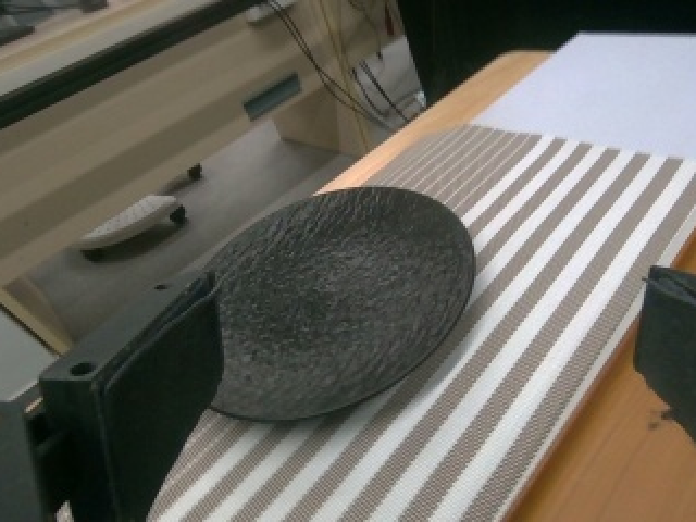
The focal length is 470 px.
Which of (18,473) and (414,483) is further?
(414,483)

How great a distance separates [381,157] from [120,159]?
1.00 m

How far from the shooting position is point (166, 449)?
0.07 meters

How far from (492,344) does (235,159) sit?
6.544 ft

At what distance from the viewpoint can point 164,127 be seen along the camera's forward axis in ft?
4.28

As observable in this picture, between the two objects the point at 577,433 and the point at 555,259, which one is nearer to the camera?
the point at 577,433

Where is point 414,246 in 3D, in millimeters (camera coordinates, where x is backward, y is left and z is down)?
(-327, -47, -10)

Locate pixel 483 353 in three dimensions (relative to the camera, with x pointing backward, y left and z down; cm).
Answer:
(-25.9, -7.6, 5.2)

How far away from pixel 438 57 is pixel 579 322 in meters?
1.33

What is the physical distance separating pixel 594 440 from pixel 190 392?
19.2cm

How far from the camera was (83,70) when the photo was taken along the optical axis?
0.87m

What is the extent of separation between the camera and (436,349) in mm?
247

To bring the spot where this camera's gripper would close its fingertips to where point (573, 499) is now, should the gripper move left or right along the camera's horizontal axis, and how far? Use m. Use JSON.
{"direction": "right", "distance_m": 0.077}

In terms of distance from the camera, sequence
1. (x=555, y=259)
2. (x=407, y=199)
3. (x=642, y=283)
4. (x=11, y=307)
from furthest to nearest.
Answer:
(x=11, y=307)
(x=407, y=199)
(x=555, y=259)
(x=642, y=283)

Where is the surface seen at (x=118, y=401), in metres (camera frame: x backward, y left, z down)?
(-0.063, 0.030, 0.018)

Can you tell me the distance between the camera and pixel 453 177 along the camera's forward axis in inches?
15.75

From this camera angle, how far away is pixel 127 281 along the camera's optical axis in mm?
1632

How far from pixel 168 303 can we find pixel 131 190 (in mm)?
1363

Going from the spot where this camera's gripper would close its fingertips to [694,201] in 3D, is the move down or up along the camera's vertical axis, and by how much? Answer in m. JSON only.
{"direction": "up", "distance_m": 0.047}

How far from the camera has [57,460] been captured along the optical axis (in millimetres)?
60

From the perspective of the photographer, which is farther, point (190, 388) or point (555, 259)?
point (555, 259)

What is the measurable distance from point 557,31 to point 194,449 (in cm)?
141.1

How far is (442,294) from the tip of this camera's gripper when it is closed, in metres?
0.17

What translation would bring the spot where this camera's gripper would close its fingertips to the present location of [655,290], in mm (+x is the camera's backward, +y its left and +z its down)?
(31, -39, -2)

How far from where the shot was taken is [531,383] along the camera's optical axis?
0.775ft

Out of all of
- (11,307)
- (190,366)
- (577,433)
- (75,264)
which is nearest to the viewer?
(190,366)

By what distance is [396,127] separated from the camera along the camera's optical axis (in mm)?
1893
